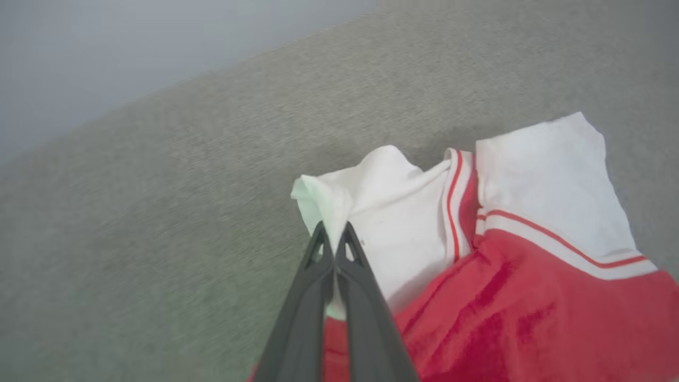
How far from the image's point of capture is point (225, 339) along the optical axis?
16.7cm

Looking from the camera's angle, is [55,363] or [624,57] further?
[624,57]

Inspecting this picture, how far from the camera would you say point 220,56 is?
30.9 centimetres

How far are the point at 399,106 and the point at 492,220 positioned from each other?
4.56 inches

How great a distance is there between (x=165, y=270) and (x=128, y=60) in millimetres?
231

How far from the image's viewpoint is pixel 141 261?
0.177m

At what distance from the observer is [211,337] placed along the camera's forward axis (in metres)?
0.167

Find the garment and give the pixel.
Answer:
(531,297)

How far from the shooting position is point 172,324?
16.8cm

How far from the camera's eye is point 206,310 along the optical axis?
0.171 metres

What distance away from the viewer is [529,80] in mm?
244

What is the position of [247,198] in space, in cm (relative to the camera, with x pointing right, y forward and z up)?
(-6.7, 19.3, -1.1)

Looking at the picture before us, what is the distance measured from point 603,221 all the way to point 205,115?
335mm

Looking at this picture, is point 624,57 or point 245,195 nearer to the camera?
point 245,195

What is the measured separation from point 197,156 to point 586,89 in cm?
36.5

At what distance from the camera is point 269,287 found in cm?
17.7

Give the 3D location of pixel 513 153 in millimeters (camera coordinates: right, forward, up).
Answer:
(138, 204, 23)

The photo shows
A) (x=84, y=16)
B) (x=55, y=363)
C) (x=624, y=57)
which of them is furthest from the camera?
(x=624, y=57)
